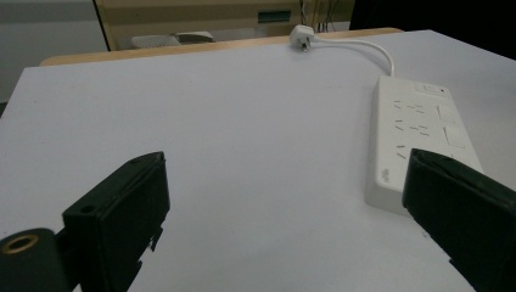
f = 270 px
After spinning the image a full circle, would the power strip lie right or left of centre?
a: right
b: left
a: right
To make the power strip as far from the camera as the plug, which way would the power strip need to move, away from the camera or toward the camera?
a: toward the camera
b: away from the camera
b: away from the camera
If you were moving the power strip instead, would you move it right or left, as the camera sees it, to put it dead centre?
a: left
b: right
a: left
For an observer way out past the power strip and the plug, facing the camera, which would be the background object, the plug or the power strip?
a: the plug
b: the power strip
b: the power strip
